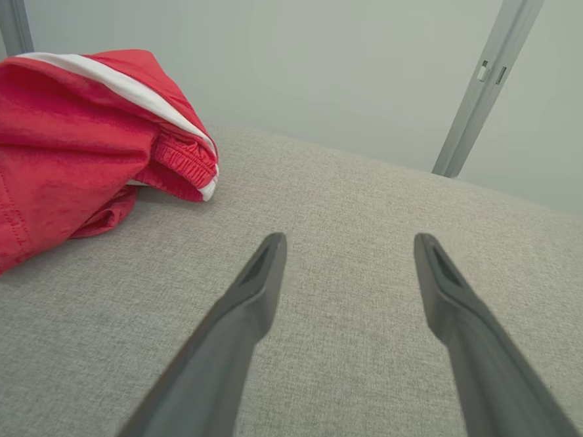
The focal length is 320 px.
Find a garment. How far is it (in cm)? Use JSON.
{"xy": [44, 151], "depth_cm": 18.4}
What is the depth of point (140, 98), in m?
0.211
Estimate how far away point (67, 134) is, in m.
0.188
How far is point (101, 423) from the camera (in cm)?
14.8
